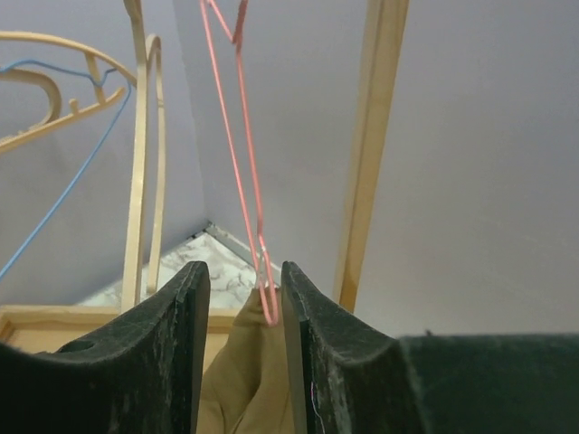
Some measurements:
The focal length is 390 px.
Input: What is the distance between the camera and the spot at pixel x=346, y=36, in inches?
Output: 17.9 in
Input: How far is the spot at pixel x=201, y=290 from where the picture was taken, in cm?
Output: 13.6 cm
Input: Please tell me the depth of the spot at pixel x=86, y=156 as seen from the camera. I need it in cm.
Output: 63.1 cm
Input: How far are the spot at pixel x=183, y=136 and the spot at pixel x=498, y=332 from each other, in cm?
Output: 61.4 cm
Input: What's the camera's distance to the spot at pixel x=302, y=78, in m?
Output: 0.531 m
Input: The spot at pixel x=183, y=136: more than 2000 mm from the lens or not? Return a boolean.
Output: False
